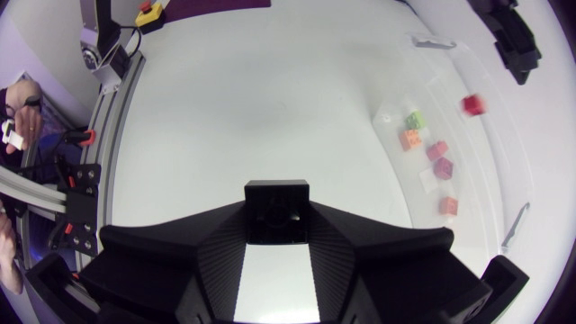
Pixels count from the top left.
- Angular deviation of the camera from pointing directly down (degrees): 19
